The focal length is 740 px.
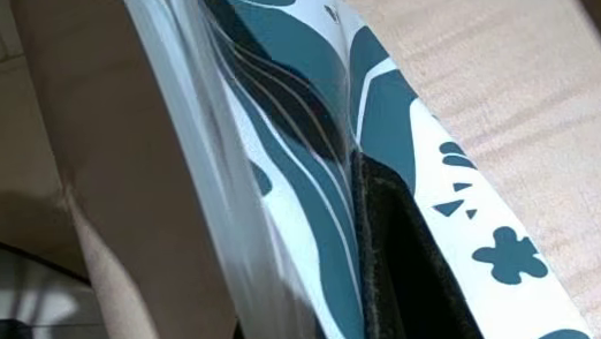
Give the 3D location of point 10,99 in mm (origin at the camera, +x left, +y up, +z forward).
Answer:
(442, 106, 1113)

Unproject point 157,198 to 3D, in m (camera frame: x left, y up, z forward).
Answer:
(0.049, -0.010, 0.248)

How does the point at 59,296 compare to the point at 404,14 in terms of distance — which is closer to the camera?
the point at 404,14

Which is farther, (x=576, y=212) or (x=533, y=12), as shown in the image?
(x=533, y=12)

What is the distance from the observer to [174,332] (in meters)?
0.23

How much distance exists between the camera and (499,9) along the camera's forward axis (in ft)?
0.95

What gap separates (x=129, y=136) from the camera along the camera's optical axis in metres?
0.26

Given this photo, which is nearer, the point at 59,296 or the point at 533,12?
the point at 533,12

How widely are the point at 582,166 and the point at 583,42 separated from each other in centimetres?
5.4

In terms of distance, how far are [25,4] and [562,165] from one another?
0.692 ft

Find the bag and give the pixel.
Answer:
[282,73]

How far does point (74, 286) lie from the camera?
0.74m

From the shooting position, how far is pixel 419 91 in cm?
27.2

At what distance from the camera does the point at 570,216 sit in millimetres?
258

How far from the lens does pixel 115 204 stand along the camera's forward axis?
24.9 cm

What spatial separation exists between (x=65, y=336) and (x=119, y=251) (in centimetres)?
52.5

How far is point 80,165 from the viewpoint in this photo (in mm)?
257

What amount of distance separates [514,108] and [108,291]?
6.23 inches
